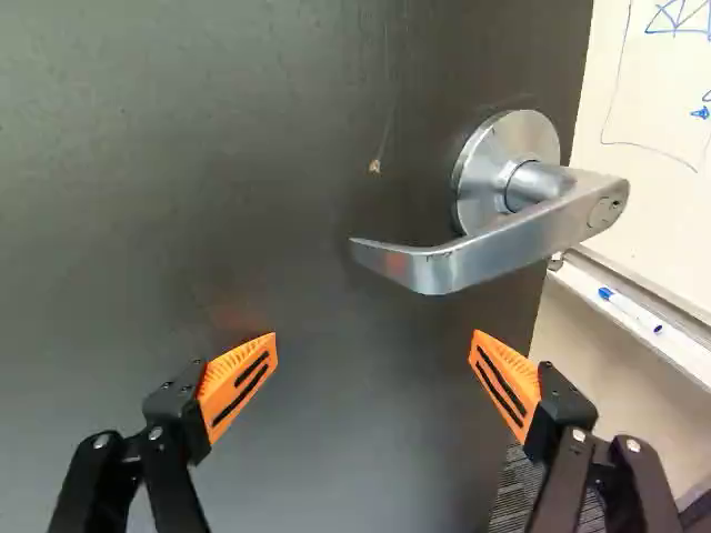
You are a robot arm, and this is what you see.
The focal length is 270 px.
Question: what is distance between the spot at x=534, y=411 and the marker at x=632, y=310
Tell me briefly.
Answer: Looks like 557 mm.

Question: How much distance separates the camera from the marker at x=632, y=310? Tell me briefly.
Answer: The marker at x=632, y=310 sits about 480 mm away.

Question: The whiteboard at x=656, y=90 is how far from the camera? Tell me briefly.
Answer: 399 mm from the camera.

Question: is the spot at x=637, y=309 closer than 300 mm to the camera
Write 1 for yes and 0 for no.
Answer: 0

